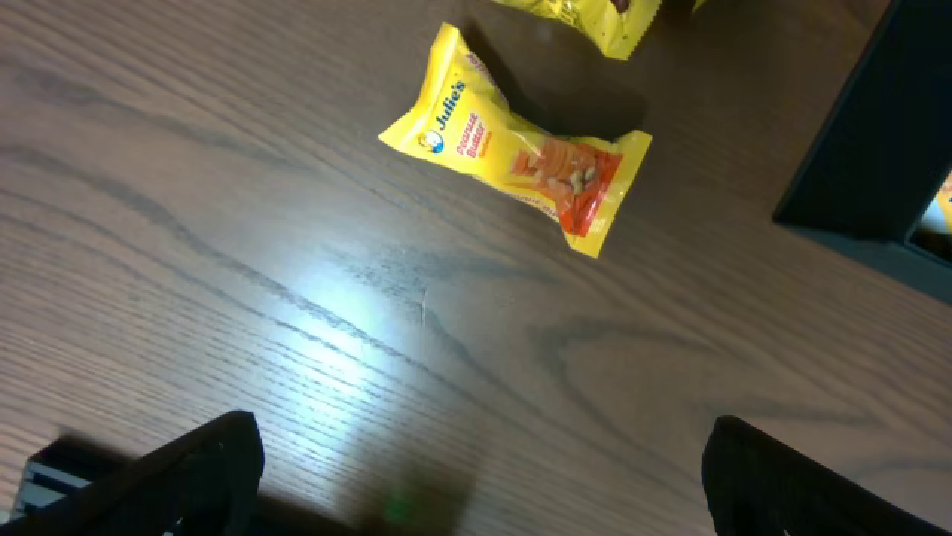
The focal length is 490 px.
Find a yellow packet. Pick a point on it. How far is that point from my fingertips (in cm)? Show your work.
Where the fingertips would meet: pixel (474, 440), depth ≈ 9.5 cm
Yellow packet: pixel (567, 176), depth ≈ 22.3 cm
Forward = object depth − fingertip depth = 22.3 − 9.5 = 12.8 cm
Right of the fingertips ≈ 4.2 cm
Down from the fingertips ≈ -7.6 cm
Total distance = √(forward² + right² + down²) = √(12.8² + 4.2² + (-7.6)²) = 15.5 cm
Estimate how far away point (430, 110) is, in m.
0.227
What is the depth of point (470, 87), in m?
0.216
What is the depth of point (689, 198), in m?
0.262
